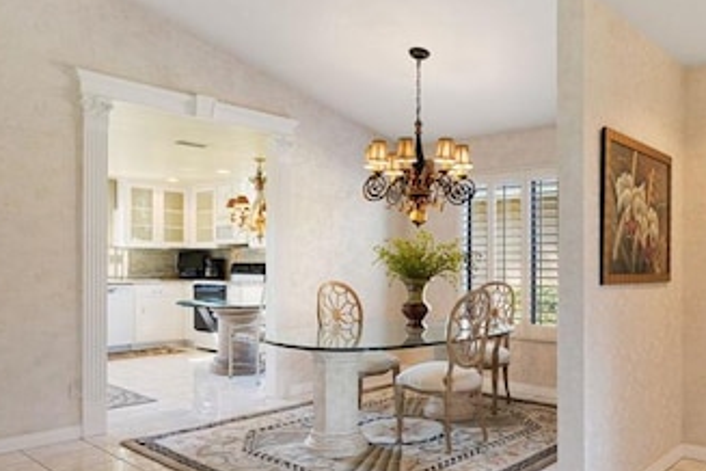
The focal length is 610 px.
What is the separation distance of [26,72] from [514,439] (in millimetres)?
3988

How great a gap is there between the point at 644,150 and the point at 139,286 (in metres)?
7.25

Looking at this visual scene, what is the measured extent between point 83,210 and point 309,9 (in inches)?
81.0

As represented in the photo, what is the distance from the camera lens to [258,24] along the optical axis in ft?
15.3

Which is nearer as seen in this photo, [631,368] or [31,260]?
[631,368]

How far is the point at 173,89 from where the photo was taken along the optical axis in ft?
16.0

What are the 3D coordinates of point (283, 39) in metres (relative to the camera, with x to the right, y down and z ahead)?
(-0.49, -1.46, 4.77)

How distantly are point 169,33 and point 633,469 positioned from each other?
4388 millimetres

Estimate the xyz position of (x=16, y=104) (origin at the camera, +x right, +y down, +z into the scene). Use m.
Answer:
(-2.10, -0.81, 4.18)

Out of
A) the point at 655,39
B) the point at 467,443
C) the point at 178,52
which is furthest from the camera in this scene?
the point at 178,52

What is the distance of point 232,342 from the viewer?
672cm

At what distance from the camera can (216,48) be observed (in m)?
5.14

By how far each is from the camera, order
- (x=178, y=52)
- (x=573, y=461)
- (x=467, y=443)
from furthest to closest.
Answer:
(x=178, y=52), (x=467, y=443), (x=573, y=461)

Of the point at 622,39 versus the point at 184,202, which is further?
the point at 184,202

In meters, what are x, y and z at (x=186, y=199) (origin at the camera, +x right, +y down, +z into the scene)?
(-2.47, -0.52, 9.70)

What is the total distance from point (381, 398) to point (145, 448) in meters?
2.09

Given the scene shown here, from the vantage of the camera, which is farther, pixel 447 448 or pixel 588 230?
pixel 447 448

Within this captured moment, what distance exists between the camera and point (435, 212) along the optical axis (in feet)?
20.3

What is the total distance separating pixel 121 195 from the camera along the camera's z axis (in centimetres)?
919

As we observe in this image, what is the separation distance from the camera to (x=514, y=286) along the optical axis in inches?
217

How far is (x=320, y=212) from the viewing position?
5737mm

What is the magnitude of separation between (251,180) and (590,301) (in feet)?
19.3

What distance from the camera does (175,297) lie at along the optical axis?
9.12 metres
